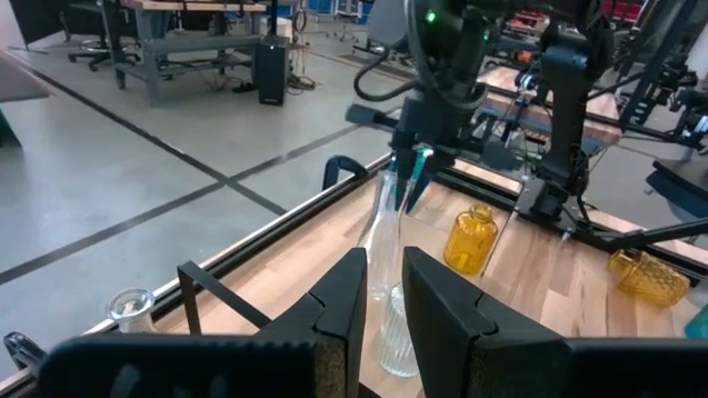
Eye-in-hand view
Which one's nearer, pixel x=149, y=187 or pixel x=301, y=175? pixel x=149, y=187
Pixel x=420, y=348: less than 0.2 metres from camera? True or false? True.
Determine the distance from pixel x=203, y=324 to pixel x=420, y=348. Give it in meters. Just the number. 0.433
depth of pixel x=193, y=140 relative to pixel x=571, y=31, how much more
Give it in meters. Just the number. 2.309
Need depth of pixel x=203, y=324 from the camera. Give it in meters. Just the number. 0.448
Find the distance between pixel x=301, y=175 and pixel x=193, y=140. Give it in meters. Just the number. 0.949
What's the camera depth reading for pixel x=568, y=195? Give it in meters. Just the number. 0.724
